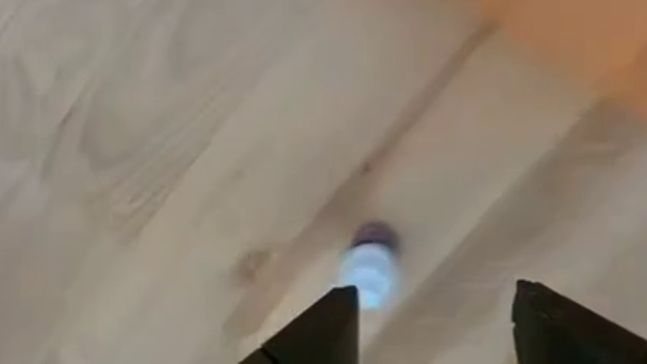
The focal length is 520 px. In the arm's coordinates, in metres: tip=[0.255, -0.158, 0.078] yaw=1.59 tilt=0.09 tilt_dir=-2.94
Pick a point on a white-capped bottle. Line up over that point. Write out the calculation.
White-capped bottle: at (372, 260)
Where the gripper would land: (415, 197)
Gap right in the image ≈ -0.015 m
Gap up in the image ≈ -0.022 m
Image right, in the arm's axes = (cos(yaw), sin(yaw)) = (cos(1.59), sin(1.59)) = (-0.019, 1.000)
Image up, in the arm's axes = (-sin(yaw), cos(yaw)) = (-1.000, -0.019)
Move = gap right * image right + gap up * image up = -0.015 * (-0.019, 1.000) + (-0.022) * (-1.000, -0.019) = (0.022, -0.015) m
Goal = tip + move = (0.255, -0.158) + (0.022, -0.015) = (0.277, -0.173) m
Length of the move = sqrt(0.022^2 + (-0.015)^2) = 0.027 m
Lined up before the move (within 0.02 m)? 0.027 >= 0.02, so no
